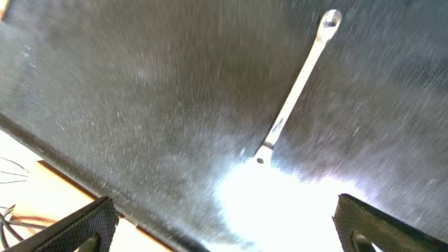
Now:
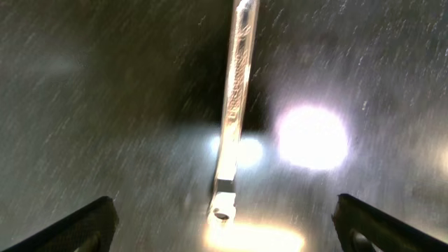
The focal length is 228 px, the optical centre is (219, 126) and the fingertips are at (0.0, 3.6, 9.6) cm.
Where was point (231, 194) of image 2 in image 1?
[270, 150]
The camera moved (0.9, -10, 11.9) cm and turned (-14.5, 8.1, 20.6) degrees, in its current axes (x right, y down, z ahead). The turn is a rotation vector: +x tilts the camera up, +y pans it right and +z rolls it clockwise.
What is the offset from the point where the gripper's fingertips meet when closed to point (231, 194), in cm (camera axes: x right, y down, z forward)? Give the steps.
Match in image 1: (270, 150)
Lens distortion: small
Without the rotation = (270, 150) rotated by (14.5, -8.1, -20.6) degrees = (233, 80)
Disparity in y = 80 - 194 = -114 px
Pixels from centre = 80 - 126 = -46 px
Depth = (focal length * move down - pixels from centre * move ahead) / disparity = (228 * (-10) - (-46) * 11.9) / (-114) = (-2280 - (-547.4)) / (-114) = -1732.6 / (-114) = 15.2 cm
Right of the camera = (x - centre x) * depth / focal length = (231 - 219) * 15.2 / 228 = 0.8 cm
Down from the camera = (y - centre y) * depth / focal length = (194 - 126) * 15.2 / 228 = 4.5 cm
Offset = (right, down, depth) - fingertips = (0.8, 4.5, 15.2) - (0.0, 3.6, 9.6) = (0.8, 0.9, 5.6) cm
Is that point where the fingertips would close? no
